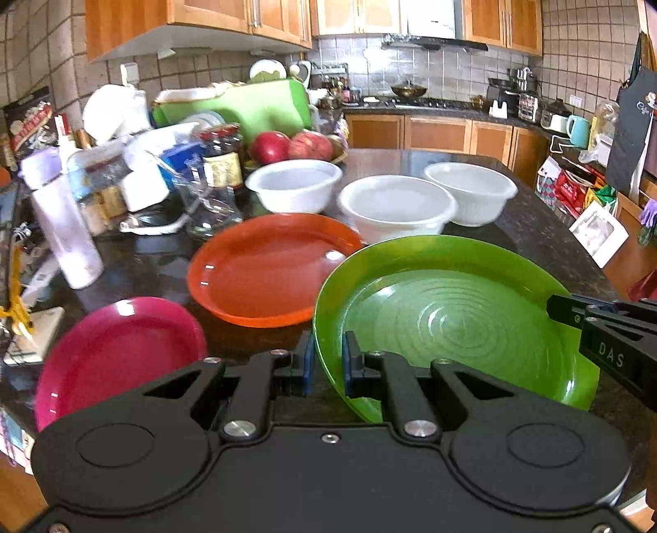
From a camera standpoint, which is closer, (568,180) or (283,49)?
(568,180)

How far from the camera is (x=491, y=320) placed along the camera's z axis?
0.185 m

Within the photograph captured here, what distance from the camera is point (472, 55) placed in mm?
2270

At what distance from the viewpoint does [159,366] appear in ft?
0.741

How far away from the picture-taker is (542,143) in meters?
2.137

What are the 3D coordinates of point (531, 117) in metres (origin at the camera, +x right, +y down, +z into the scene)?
(1.724, -1.302, 2.009)

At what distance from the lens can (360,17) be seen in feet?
6.565

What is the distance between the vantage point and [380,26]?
80.14 inches

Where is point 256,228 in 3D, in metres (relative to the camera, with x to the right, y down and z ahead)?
(-0.095, -0.049, 0.378)

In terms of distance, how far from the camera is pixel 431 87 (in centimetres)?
258.0

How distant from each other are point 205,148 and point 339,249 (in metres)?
0.266

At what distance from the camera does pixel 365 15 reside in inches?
78.10

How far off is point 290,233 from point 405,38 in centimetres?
264.7

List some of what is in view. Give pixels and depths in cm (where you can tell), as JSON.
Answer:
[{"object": "orange plate", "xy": [270, 267], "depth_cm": 33.3}, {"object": "green cutting board", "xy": [263, 102], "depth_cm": 63.1}, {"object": "white tumbler", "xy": [61, 221]}, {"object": "pink plate", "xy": [119, 352], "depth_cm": 23.6}, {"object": "green plate", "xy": [451, 320], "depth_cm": 18.7}]

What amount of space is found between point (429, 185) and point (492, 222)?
126 mm

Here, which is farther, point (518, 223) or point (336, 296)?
point (518, 223)

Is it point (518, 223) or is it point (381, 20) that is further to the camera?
point (381, 20)

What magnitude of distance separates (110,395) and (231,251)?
21.8cm
